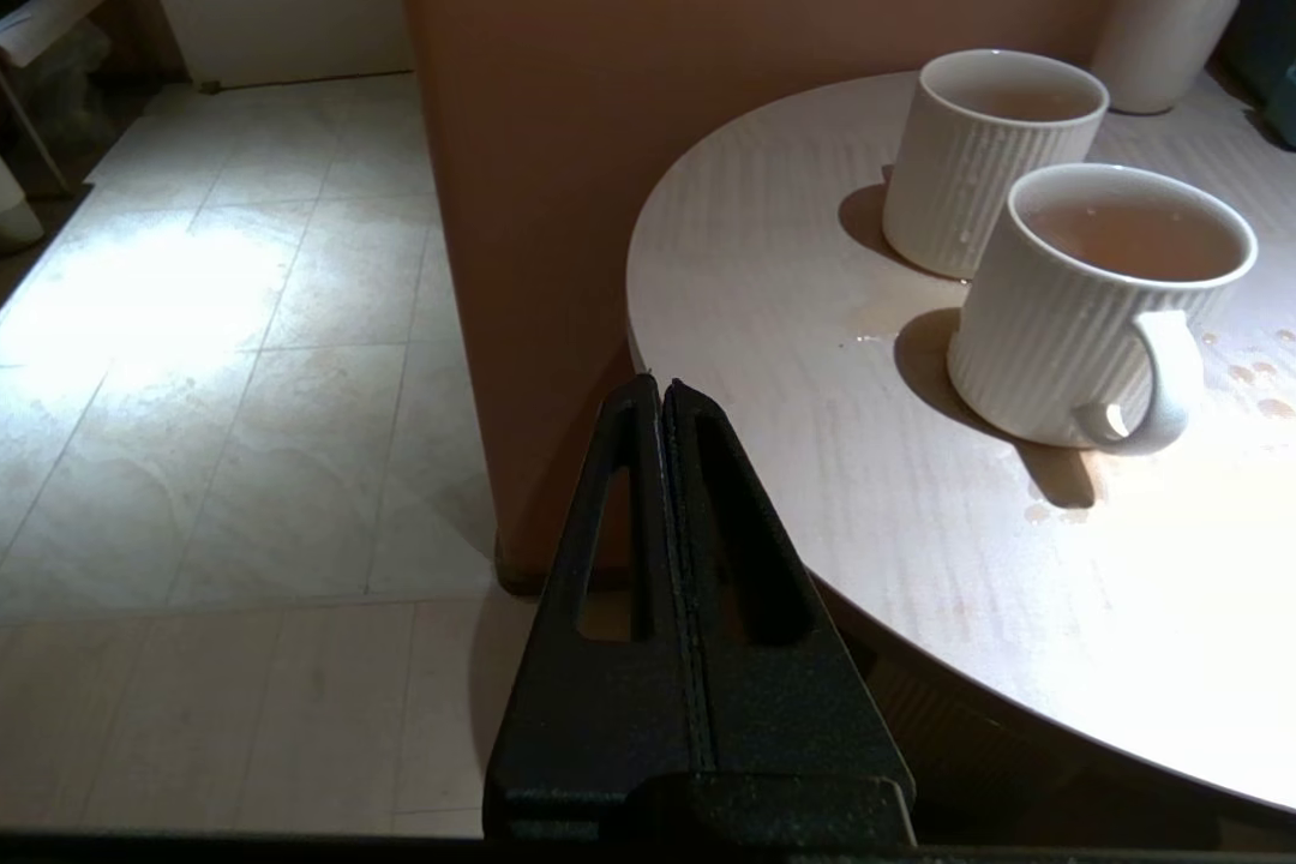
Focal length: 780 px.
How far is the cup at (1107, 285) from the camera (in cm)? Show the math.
Physical size ≈ 12.5 cm
Endpoints: (1045, 443), (1152, 173)
Apparent size = √((1152 − 1045)² + (443 − 173)²) = 290 px
Distance = focal length × physical size / apparent size = 780 × 12.5 / 290 = 33.6 cm
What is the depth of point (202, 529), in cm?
131.6
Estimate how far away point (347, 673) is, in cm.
112.5
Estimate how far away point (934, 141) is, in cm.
39.9
